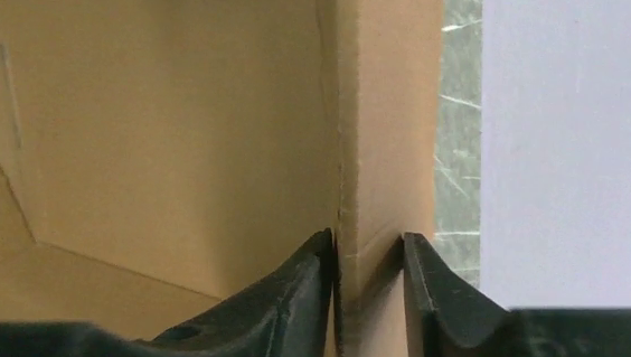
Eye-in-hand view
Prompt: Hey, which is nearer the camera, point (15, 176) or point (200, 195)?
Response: point (200, 195)

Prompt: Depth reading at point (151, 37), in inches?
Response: 9.0

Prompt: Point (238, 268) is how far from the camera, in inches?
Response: 8.9

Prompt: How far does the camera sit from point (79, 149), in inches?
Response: 10.8

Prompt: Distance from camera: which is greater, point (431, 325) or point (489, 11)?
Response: point (489, 11)

